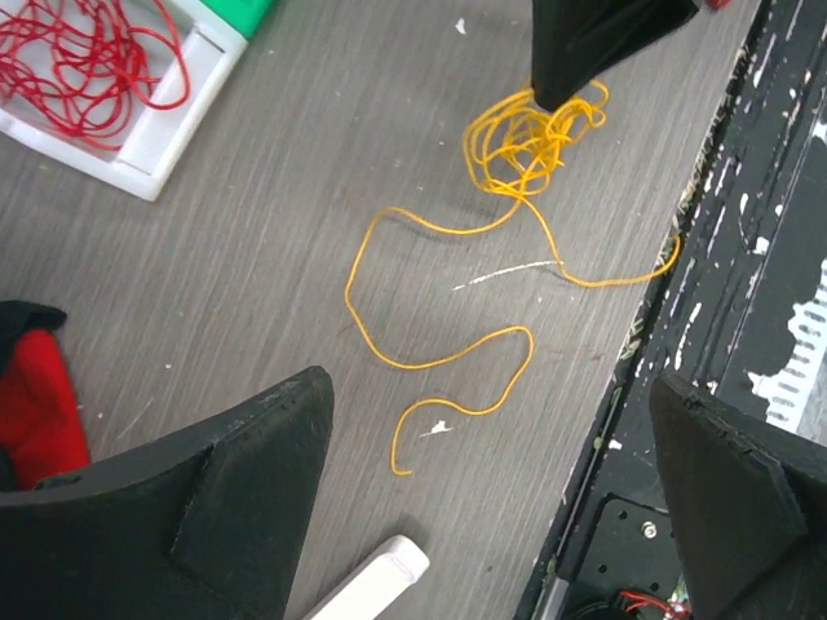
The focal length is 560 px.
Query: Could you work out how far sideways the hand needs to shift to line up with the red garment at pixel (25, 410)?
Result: left by 0.304 m
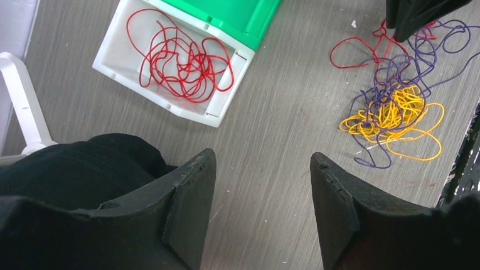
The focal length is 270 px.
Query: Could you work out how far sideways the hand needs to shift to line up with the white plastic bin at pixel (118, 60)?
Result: left by 0.208 m
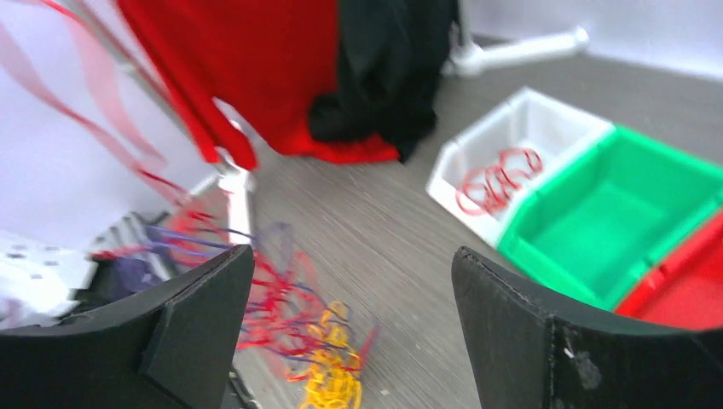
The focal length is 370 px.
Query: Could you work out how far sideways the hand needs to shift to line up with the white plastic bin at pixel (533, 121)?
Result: right by 0.239 m
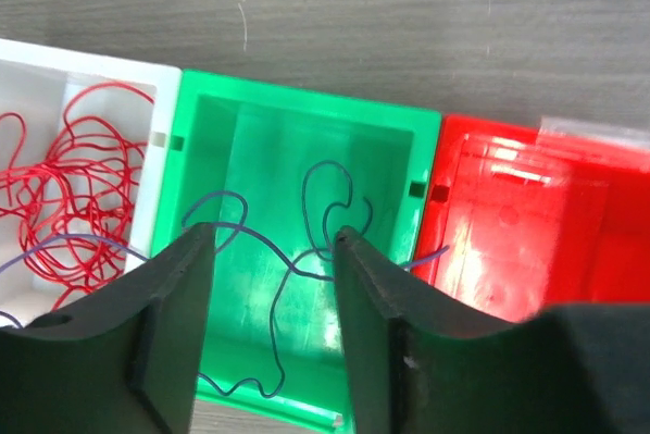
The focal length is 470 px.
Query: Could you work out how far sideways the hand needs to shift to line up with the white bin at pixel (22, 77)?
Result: left by 0.143 m
